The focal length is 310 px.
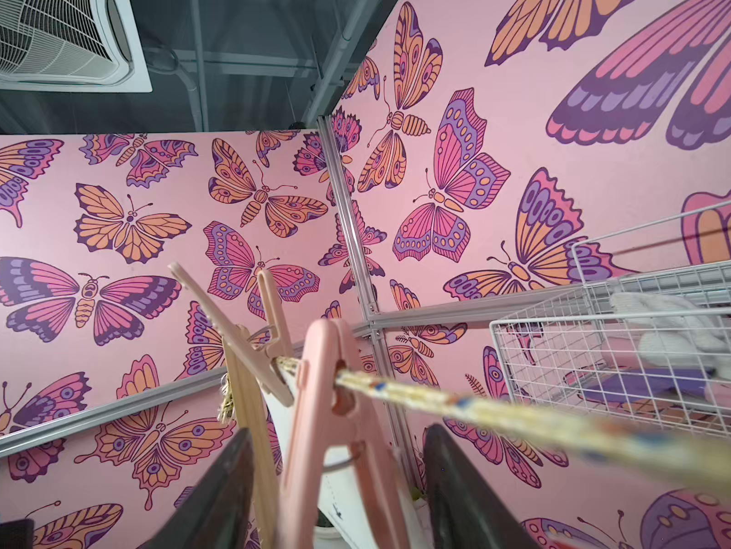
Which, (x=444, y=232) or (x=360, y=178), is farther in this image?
(x=360, y=178)

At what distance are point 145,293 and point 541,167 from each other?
2.408ft

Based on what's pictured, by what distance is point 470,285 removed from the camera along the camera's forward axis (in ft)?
1.800

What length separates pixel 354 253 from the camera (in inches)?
32.51

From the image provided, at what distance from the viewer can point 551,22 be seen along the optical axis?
37.6cm

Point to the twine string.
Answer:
[477,409]

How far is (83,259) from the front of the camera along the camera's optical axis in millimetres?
571

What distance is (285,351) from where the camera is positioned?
5.70 inches

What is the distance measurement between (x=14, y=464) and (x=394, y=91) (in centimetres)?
92.7

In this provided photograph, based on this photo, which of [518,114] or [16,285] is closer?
[518,114]

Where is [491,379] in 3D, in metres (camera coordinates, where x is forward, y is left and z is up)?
(0.549, -0.212, -0.167)

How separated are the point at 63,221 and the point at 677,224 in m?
0.941

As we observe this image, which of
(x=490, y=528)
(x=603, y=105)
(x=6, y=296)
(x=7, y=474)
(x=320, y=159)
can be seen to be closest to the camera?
(x=490, y=528)

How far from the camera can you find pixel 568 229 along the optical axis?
15.92 inches

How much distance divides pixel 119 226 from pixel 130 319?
18.7cm

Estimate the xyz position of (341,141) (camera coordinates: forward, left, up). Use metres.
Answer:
(0.821, 0.068, 0.334)

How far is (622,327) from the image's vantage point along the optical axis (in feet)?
1.126

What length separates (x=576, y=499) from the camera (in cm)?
46.3
